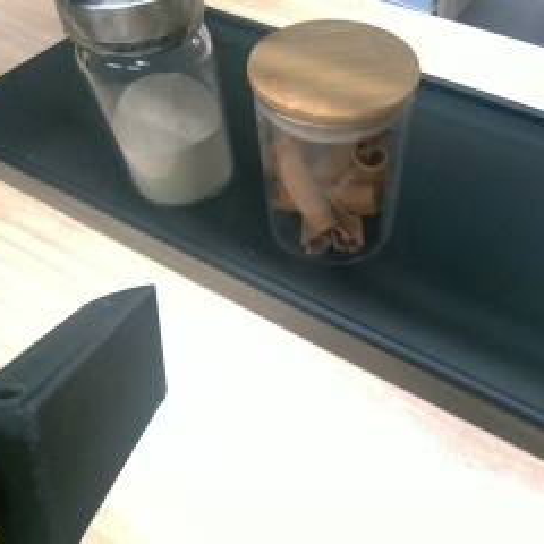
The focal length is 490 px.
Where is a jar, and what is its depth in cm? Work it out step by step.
Location: (332, 69)
Endpoints: (259, 141), (404, 141)
Size in pixels = 404 - 259 = 145 px
Real size ≈ 5.9 cm
Distance from the camera = focal length * real size / size in pixels = 490 * 5.9 / 145 = 19.9 cm
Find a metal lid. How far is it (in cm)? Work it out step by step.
Location: (107, 26)
Endpoints: (64, 26), (198, 26)
Size in pixels = 198 - 64 = 134 px
Real size ≈ 5.0 cm
Distance from the camera = focal length * real size / size in pixels = 490 * 5.0 / 134 = 18.3 cm
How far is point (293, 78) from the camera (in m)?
0.19
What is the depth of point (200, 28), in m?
0.21
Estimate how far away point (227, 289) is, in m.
0.25
